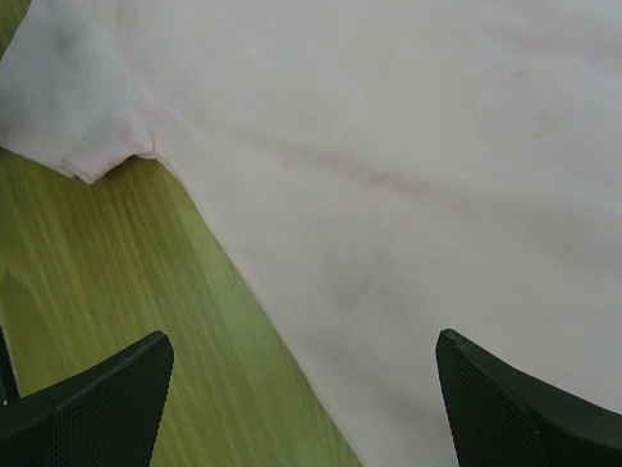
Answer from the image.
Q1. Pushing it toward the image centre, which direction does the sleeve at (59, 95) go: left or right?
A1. right

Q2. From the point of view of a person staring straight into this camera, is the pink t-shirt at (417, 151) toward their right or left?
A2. left

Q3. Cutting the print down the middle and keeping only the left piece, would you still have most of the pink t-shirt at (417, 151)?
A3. no

